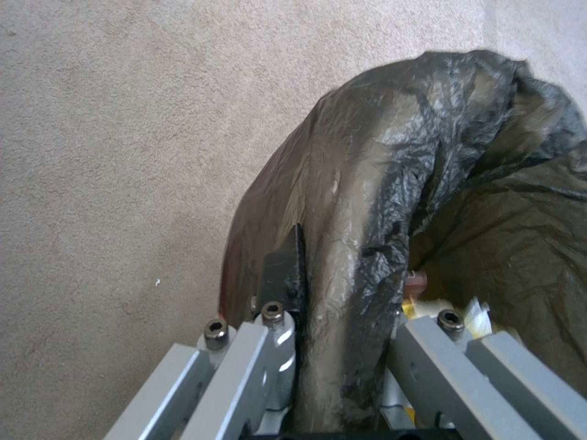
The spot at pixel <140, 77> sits 43.8 centimeters from the camera.
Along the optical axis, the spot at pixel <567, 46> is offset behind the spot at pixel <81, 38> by 53.0 centimeters.
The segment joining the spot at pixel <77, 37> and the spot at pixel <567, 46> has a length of 132.8 centimeters.
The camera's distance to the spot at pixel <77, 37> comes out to 41.9 centimeters.
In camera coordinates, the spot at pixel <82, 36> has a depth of 42.2 centimeters.
